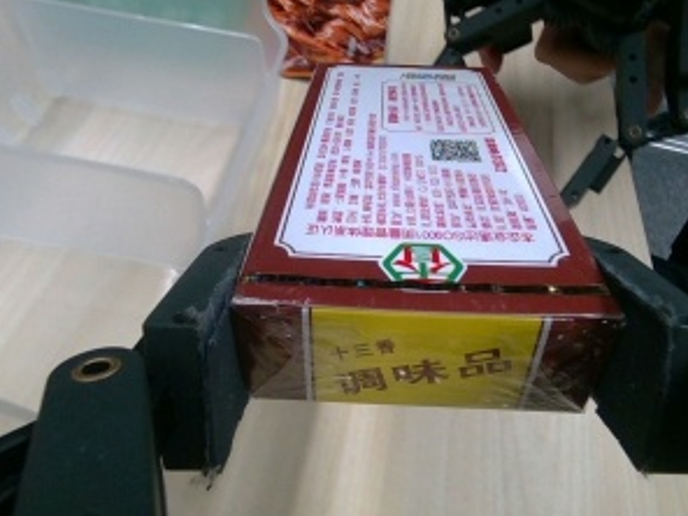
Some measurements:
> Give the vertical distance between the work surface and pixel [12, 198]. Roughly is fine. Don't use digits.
Three centimetres
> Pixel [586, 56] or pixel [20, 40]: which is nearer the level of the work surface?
Pixel [20, 40]
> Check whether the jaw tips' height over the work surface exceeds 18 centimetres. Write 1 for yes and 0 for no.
0
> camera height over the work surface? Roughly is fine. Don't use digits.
Twenty-one centimetres
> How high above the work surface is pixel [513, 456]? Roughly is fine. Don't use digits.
Zero centimetres
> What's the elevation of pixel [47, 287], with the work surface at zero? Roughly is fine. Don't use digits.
Zero centimetres
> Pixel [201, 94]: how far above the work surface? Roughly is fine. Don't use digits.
Two centimetres
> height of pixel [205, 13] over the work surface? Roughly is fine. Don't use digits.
Five centimetres
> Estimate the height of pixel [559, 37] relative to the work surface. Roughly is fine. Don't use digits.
Seven centimetres
